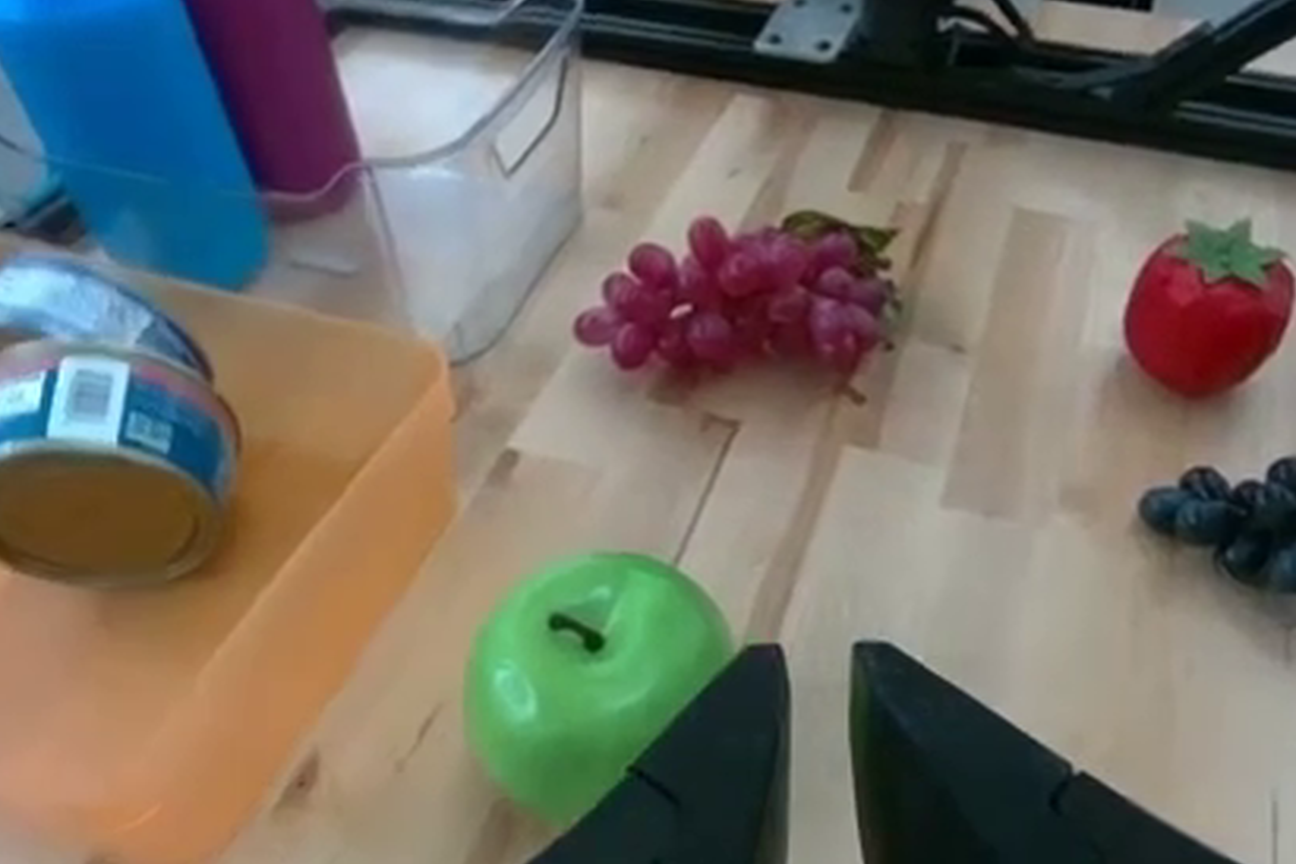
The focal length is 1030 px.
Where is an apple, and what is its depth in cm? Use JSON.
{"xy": [607, 644], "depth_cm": 27.9}
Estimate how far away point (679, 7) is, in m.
0.65
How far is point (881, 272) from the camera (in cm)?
49.7
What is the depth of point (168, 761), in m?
0.27
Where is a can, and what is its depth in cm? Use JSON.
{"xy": [96, 461], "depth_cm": 31.6}
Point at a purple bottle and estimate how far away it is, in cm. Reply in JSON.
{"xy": [291, 130], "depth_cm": 44.9}
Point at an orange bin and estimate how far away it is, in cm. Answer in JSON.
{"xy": [108, 711], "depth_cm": 33.7}
